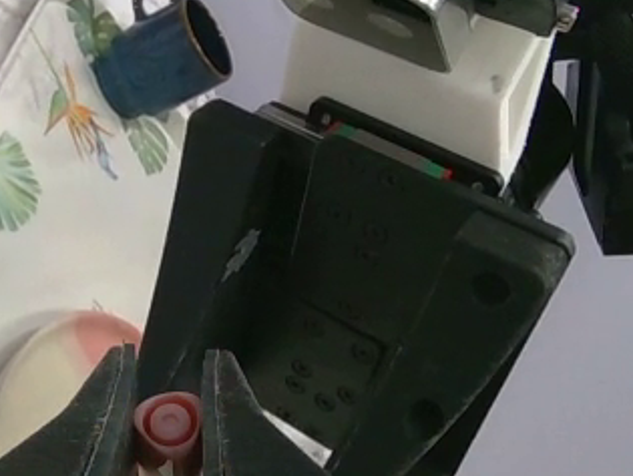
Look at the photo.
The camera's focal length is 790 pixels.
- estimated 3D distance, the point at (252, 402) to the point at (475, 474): 690 mm.
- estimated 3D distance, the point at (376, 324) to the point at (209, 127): 64 mm.
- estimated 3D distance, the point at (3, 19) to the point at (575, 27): 357 mm.
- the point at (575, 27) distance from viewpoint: 239 mm.
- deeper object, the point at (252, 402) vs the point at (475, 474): The point at (475, 474).
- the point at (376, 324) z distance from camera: 201 mm.
